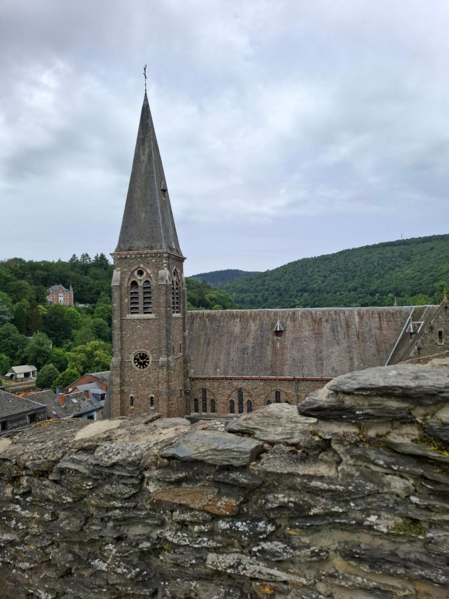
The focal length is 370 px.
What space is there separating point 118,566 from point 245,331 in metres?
21.7

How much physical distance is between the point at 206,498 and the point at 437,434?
344 cm

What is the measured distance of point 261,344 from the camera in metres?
26.8

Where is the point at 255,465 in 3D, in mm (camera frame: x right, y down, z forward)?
(470, 2520, 5676)

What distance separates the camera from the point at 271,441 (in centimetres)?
602

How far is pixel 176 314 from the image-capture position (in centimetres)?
2512

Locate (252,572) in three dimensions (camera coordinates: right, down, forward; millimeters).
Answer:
(408, 4030, 5516)

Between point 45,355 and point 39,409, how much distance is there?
4100cm

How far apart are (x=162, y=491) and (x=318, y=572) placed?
2.55m

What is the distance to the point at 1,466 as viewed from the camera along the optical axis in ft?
23.9

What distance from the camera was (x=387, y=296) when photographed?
77438mm

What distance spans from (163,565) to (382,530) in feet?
11.5

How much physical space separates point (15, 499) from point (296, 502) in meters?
5.31

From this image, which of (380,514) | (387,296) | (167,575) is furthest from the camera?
(387,296)

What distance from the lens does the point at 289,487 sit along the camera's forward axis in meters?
5.44

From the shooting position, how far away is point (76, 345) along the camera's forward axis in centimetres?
7525

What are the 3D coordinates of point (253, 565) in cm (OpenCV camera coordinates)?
(43, 393, 552)

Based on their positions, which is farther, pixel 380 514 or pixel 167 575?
pixel 167 575

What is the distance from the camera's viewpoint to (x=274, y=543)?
17.9ft

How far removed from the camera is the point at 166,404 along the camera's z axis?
2305 centimetres

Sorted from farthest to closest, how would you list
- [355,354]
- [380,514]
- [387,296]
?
1. [387,296]
2. [355,354]
3. [380,514]

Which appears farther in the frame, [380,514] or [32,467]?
[32,467]

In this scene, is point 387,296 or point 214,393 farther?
point 387,296
